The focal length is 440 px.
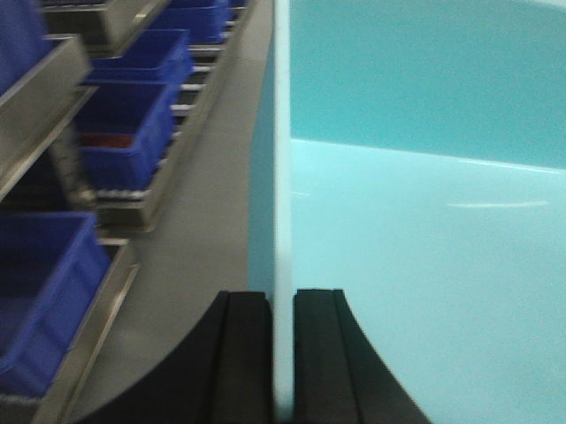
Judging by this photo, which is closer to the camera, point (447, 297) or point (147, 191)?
point (447, 297)

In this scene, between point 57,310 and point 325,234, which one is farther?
point 57,310

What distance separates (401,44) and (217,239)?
3.702ft

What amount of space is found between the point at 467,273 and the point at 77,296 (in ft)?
3.045

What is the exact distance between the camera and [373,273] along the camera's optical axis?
9.76 inches

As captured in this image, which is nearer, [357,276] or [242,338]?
[242,338]

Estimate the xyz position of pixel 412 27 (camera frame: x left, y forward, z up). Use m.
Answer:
(-0.071, 0.222, 0.083)

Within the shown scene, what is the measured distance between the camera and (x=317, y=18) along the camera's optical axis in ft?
0.777

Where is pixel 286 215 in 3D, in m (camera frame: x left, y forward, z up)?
(-0.005, 0.129, -0.007)

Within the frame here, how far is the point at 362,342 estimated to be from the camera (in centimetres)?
9.4

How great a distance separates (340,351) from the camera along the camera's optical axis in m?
0.091

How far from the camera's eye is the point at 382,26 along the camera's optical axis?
0.747 feet

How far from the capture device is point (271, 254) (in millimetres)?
128

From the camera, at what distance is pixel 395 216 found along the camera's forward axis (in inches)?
9.78

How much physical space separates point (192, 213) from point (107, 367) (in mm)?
494

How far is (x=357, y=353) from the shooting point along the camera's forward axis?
9.0 cm

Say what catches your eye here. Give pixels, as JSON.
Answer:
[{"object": "light blue bin", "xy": [424, 221]}]

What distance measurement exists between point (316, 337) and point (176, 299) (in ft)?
3.719
